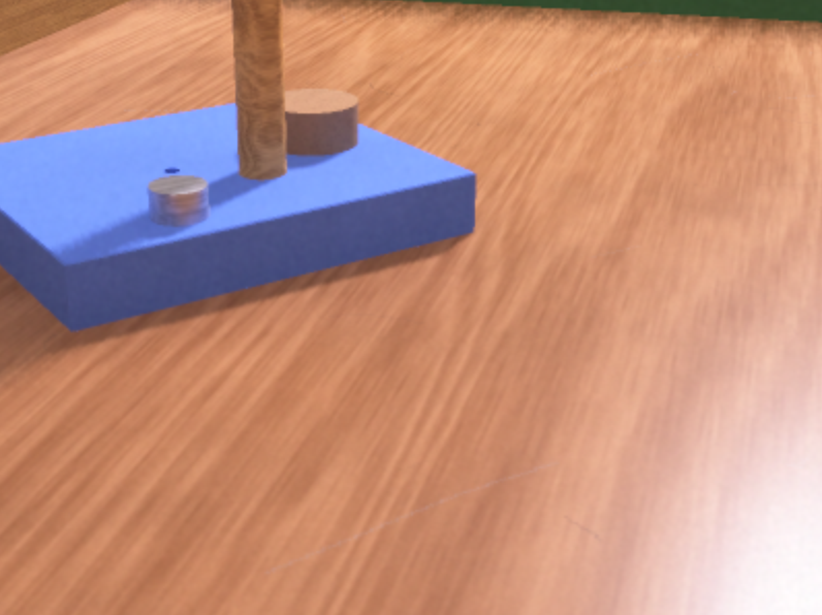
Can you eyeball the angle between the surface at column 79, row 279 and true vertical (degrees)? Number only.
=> 0
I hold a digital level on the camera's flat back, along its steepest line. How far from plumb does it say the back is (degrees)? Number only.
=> 24
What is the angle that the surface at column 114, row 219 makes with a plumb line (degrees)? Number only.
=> 90
